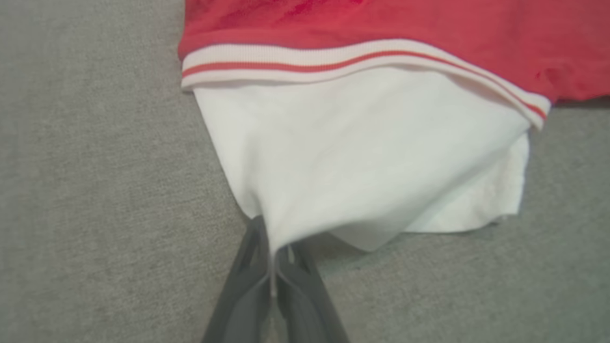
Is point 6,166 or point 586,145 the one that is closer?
point 6,166

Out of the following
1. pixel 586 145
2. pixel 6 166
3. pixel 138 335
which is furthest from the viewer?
pixel 586 145

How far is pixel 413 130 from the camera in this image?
0.11 m

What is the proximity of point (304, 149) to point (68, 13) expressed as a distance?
6.27 inches

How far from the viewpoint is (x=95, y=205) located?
10.5 centimetres

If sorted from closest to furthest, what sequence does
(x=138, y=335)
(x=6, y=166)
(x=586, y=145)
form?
(x=138, y=335) < (x=6, y=166) < (x=586, y=145)

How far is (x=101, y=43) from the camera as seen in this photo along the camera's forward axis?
15.2 cm

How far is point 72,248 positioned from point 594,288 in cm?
19.0

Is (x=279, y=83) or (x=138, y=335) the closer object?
(x=138, y=335)

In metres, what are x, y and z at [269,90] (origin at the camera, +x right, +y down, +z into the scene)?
(-0.015, -0.034, 0.138)

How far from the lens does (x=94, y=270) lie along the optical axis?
0.309ft

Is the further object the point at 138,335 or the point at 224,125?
the point at 224,125

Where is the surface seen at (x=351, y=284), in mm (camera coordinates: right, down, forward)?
(16, 38, 107)

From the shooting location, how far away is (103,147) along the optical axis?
4.64 inches

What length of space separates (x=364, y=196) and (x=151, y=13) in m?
0.15

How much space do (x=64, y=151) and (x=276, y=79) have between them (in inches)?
3.48

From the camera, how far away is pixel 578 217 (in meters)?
0.14

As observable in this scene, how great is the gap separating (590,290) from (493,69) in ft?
0.31

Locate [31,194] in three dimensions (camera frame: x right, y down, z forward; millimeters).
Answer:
(-97, 8, 104)

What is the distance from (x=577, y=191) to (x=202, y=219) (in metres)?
0.16

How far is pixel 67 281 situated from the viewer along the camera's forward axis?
9.1 cm

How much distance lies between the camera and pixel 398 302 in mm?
107

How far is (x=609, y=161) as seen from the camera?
15.4 centimetres
